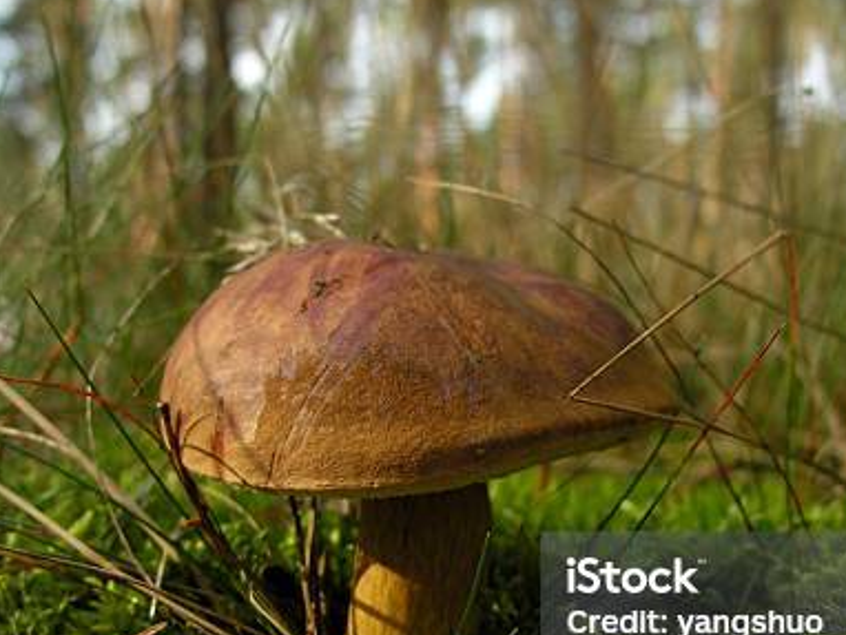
Let me know the length of the brown mushroom cap @ (395, 370). Report lengths in centimetres.
7.5cm

From the camera's point of view, is the mushroom stem or the brown mushroom cap @ (395, 370) farther away?
the mushroom stem

